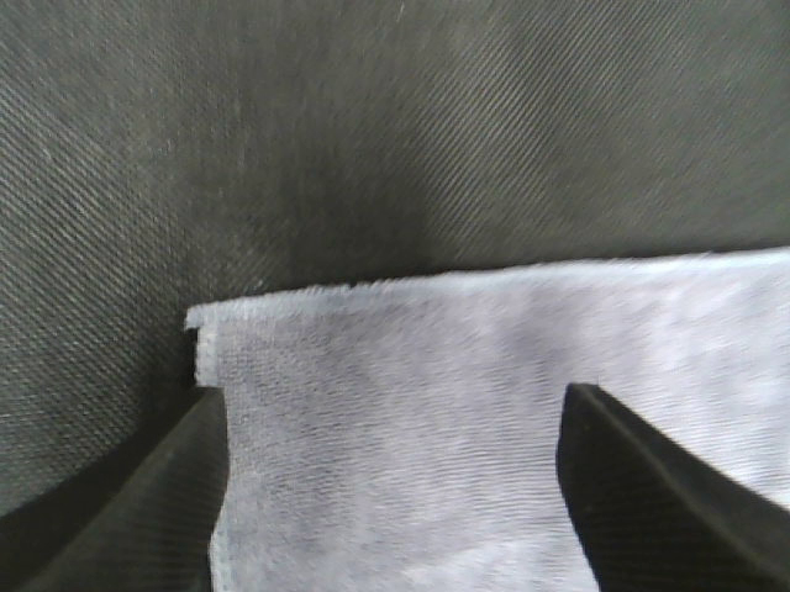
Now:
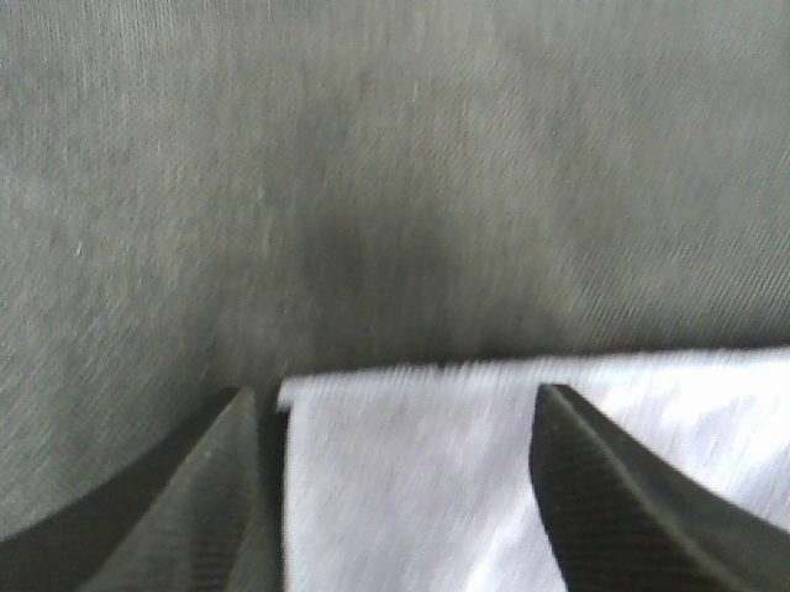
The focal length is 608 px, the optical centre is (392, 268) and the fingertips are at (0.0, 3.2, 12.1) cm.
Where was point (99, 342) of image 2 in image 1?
[69, 250]
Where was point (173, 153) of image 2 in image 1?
[147, 61]
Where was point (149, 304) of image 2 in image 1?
[121, 215]
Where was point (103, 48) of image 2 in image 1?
out of view
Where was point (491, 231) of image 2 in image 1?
[474, 157]
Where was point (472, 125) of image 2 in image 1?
[458, 46]
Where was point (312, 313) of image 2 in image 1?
[289, 233]
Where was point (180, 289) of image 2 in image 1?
[153, 201]
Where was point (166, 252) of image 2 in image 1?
[137, 164]
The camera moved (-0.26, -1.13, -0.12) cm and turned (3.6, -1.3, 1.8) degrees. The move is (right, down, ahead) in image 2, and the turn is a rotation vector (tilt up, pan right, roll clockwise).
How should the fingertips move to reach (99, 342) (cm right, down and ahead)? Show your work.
In image 1: (69, 250)
Lens distortion: small
Corrected for the turn = (69, 250) rotated by (-3.6, 1.3, -1.8) degrees = (86, 298)
Disparity in y = 298 - 342 = -44 px
Pixels from centre = 298 - 268 = 30 px
Depth = (focal length × move down - pixels from centre × move ahead) / disparity = (608 × (-1.13) - 30 × (-0.12)) / (-44) = (-687.04 - (-3.6)) / (-44) = -683.44 / (-44) = 15.5 cm
Right of the camera = (x - centre x) × depth / focal length = (99 - 392) × 15.5 / 608 = -7.5 cm
Down from the camera = (y - centre y) × depth / focal length = (342 - 268) × 15.5 / 608 = 1.9 cm
From the fingertips = (right, down, depth) - fingertips = (-7.5, 1.9, 15.5) - (0.0, 3.2, 12.1) = (-7.5, -1.3, 3.4) cm
Would the fingertips close on that exact spot? no
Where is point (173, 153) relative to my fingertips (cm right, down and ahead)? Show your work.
In image 1: (147, 61)
Lens distortion: small
Corrected for the turn = (147, 61) rotated by (-3.6, 1.3, -1.8) degrees = (162, 112)
Disparity in y = 112 - 153 = -41 px
Pixels from centre = 112 - 268 = -156 px
Depth = (focal length × move down - pixels from centre × move ahead) / disparity = (608 × (-1.13) - (-156) × (-0.12)) / (-41) = (-687.04 - 18.72) / (-41) = -705.76 / (-41) = 17.2 cm
Right of the camera = (x - centre x) × depth / focal length = (173 - 392) × 17.2 / 608 = -6.2 cm
Down from the camera = (y - centre y) × depth / focal length = (153 - 268) × 17.2 / 608 = -3.3 cm
From the fingertips = (right, down, depth) - fingertips = (-6.2, -3.3, 17.2) - (0.0, 3.2, 12.1) = (-6.2, -6.5, 5.1) cm
Would the fingertips close on that exact spot? no
